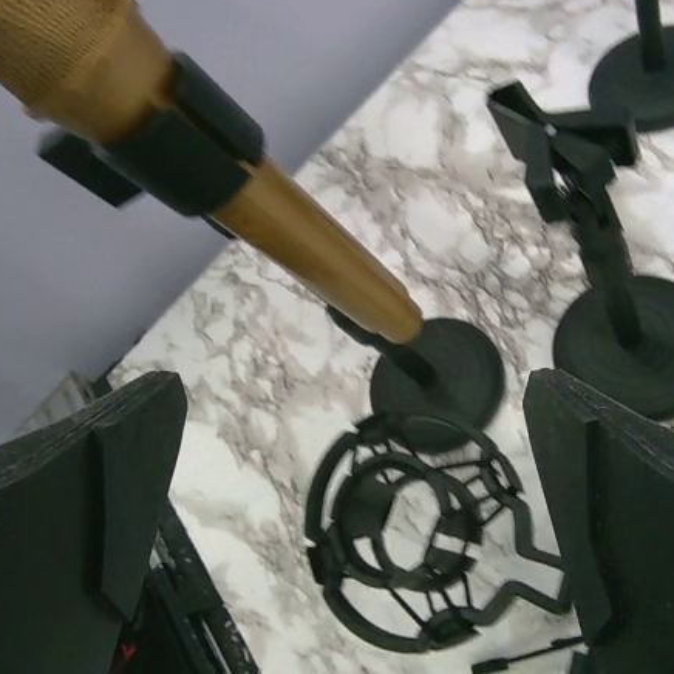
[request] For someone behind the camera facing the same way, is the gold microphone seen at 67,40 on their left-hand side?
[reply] yes
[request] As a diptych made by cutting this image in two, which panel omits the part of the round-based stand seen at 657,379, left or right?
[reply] left
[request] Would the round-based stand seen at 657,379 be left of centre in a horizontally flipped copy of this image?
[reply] yes
